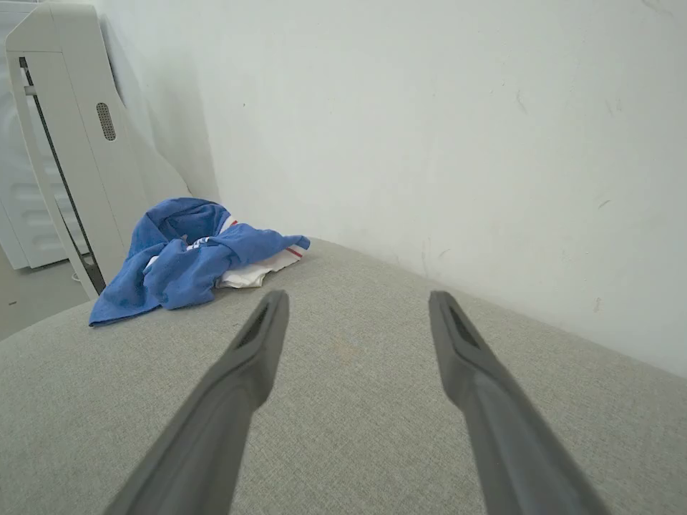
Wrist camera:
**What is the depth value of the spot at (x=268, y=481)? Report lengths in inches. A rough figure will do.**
roughly 8 inches

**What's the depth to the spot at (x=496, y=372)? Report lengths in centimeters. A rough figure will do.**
roughly 7 centimeters

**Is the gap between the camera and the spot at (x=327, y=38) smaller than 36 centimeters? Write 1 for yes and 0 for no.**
0

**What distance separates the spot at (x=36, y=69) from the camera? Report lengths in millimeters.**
roughly 785 millimeters

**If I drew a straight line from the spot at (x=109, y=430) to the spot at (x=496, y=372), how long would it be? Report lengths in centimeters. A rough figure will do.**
roughly 30 centimeters

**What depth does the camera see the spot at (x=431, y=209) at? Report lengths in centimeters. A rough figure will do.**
roughly 57 centimeters

